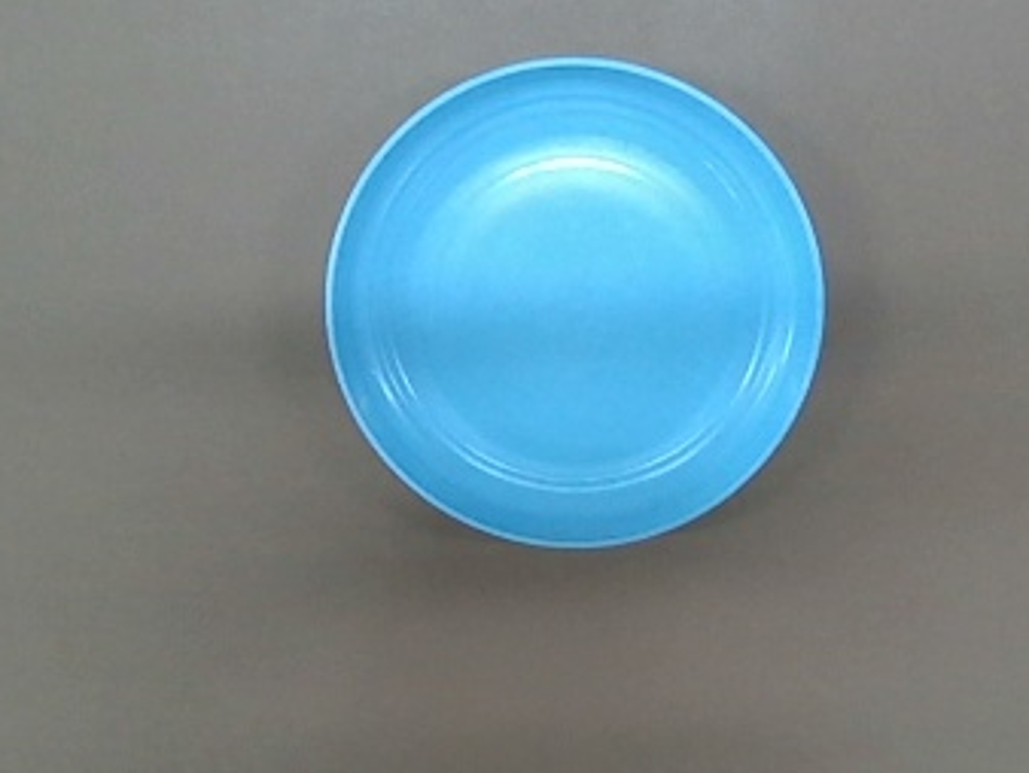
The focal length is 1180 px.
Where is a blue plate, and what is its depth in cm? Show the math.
Location: (579, 290)
Endpoints: (401, 130), (748, 477)
Size in pixels = √((748 − 401)² + (477 − 130)²) = 491 px
Real size ≈ 19.6 cm
Depth = focal length × real size / size in pixels = 1180 × 19.6 / 491 = 47.1 cm
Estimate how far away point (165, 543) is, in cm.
50.2
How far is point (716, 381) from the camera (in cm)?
49.1
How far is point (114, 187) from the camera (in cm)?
46.8
